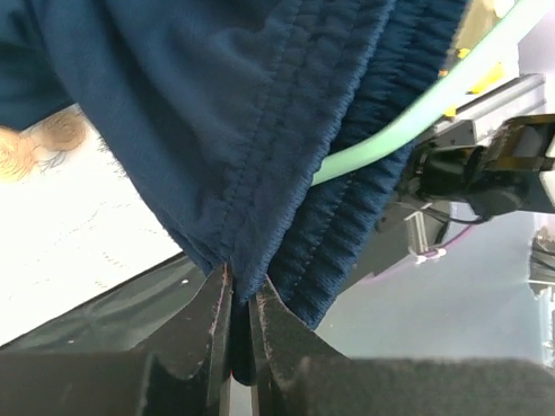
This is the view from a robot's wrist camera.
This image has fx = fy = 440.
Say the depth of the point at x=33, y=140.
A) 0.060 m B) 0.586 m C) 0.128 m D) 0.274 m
D) 0.274 m
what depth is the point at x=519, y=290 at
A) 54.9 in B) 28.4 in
B) 28.4 in
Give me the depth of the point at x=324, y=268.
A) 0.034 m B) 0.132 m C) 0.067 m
B) 0.132 m
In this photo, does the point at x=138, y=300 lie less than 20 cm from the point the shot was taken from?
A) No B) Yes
A) No
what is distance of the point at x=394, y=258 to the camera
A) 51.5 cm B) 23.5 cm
A) 51.5 cm
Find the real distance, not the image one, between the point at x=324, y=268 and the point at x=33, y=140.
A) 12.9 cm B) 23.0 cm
B) 23.0 cm
